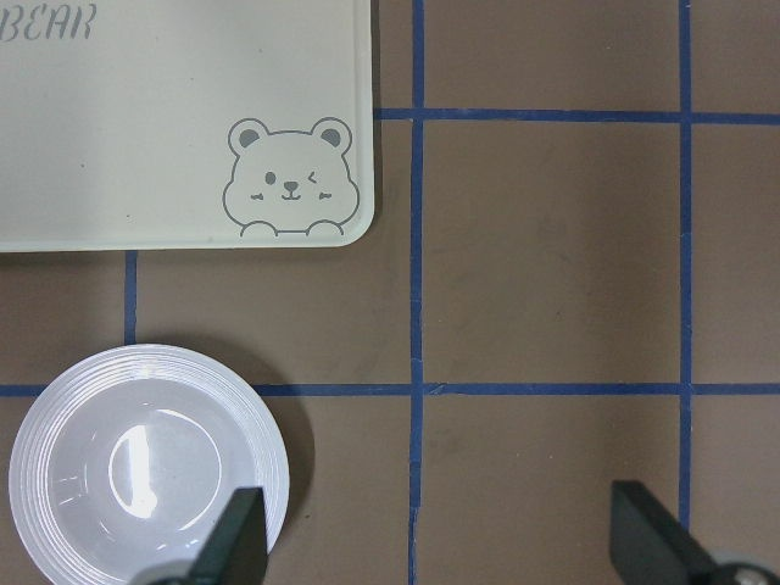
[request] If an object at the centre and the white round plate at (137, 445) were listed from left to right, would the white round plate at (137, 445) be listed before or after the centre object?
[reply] before
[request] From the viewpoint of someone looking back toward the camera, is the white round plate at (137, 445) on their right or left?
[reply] right
